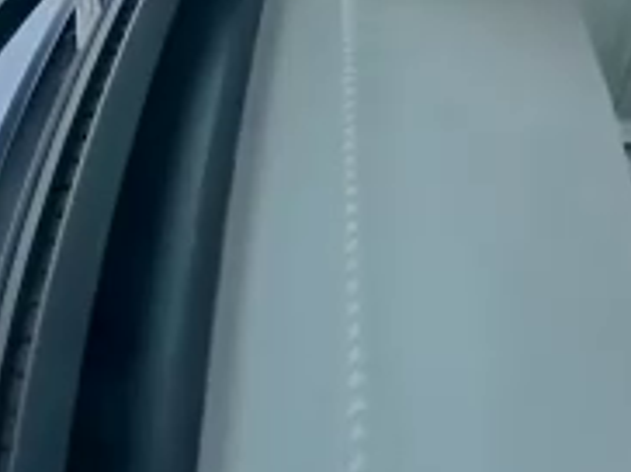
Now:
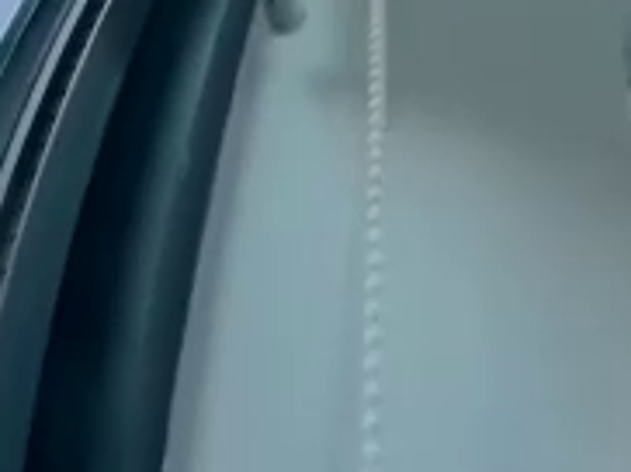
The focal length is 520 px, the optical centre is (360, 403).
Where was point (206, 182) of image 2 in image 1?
[215, 258]
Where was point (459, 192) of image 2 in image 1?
[466, 251]
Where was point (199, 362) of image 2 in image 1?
[221, 439]
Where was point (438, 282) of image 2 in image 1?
[453, 344]
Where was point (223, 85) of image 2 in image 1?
[225, 159]
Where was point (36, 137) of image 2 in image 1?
[46, 226]
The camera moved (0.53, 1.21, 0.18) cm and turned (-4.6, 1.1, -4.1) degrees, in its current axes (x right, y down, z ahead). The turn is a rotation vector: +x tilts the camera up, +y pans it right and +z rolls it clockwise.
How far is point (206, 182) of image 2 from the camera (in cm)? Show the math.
In image 1: (215, 258)
Lens distortion: too large to triangulate
Estimated depth ~ 25.3 cm
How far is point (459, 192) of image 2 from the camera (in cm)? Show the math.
In image 1: (466, 251)
Lens distortion: too large to triangulate
Estimated depth ~ 24.9 cm
